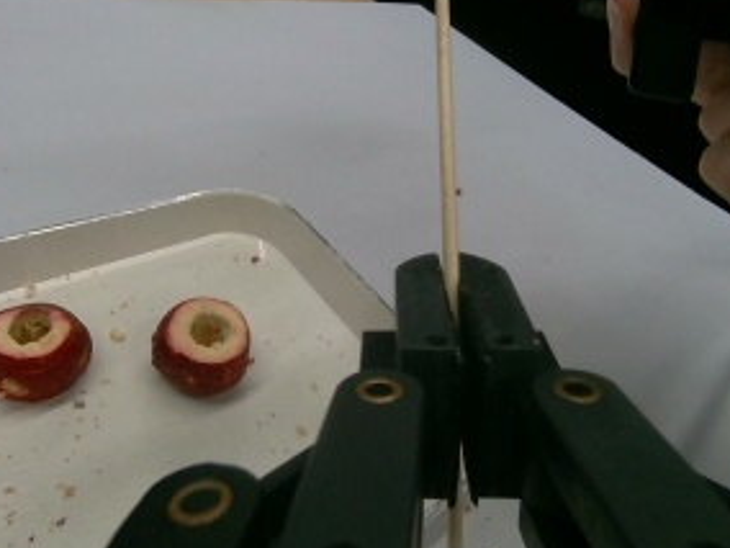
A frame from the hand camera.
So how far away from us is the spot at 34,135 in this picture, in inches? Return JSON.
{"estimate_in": 10.1}
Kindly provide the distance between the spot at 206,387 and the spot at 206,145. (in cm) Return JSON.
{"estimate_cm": 15.6}
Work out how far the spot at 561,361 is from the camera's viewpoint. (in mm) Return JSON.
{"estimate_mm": 242}
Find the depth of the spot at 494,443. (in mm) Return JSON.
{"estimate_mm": 75}
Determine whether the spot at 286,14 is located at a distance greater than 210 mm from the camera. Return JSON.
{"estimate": true}
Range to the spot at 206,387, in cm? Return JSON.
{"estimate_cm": 17.2}
